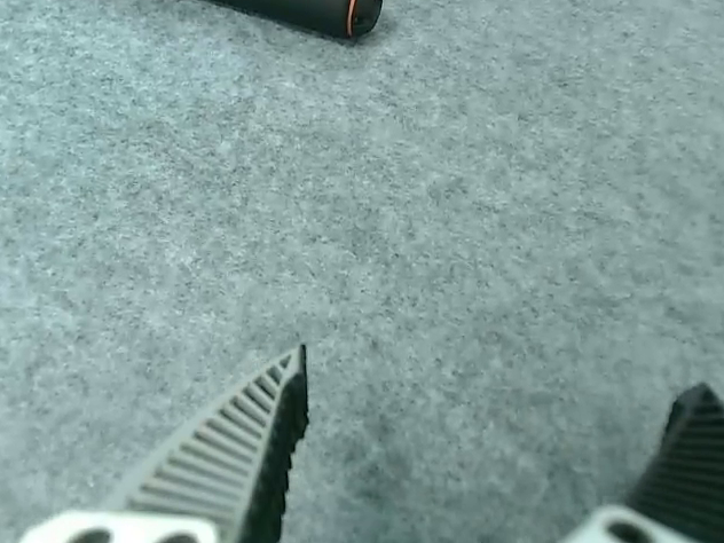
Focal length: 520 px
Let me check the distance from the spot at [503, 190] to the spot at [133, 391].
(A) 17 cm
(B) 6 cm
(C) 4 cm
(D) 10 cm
(A) 17 cm
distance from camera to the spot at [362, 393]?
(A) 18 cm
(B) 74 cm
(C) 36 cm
(A) 18 cm
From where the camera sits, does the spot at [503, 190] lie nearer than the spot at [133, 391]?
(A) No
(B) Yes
(A) No
